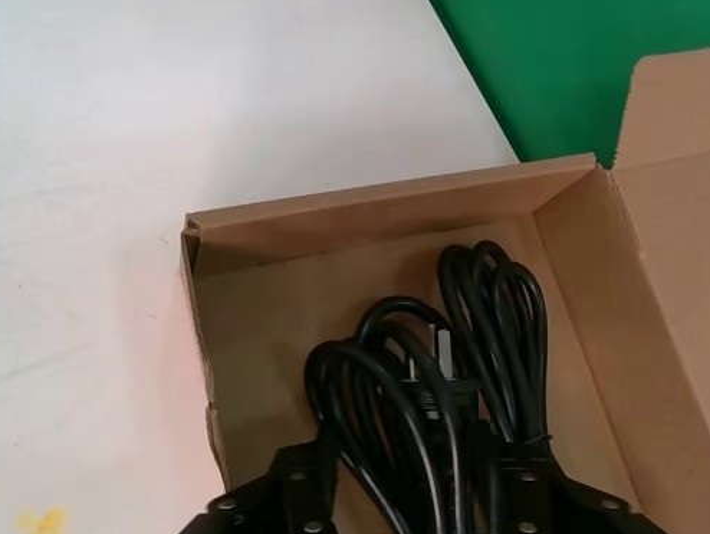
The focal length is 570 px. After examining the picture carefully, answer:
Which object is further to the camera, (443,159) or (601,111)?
(601,111)

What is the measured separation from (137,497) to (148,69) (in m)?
0.17

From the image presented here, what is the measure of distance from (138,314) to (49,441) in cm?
5.0

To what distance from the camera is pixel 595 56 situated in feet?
1.05

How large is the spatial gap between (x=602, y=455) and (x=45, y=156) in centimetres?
26.3

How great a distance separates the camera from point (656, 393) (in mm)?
224

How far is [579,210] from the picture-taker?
241 mm

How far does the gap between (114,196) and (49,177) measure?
2.4 cm

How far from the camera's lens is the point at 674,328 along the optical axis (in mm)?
213

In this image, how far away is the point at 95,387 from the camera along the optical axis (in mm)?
203

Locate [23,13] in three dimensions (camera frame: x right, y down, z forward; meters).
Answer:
(-0.139, -0.106, 0.235)

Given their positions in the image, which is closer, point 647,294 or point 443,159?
point 647,294

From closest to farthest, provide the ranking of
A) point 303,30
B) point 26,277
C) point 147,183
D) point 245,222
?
point 245,222, point 26,277, point 147,183, point 303,30

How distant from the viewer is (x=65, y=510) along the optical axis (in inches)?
7.48

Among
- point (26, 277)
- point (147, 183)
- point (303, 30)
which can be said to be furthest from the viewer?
point (303, 30)

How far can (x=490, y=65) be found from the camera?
29.9cm

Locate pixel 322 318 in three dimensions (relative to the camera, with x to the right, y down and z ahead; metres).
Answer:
(-0.013, 0.021, 0.233)

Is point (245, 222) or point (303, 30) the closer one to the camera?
point (245, 222)

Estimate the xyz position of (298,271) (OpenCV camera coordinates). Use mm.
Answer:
(-23, 2, 236)

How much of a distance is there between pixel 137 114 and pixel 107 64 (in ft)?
0.09

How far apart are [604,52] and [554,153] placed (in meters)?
0.09

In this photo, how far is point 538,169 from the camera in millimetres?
221

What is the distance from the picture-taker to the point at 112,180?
0.23 meters
